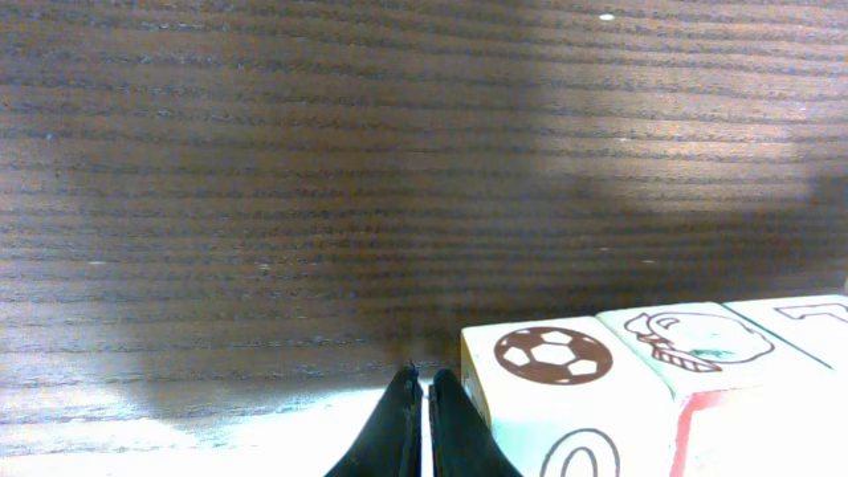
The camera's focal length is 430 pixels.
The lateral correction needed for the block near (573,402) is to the right.
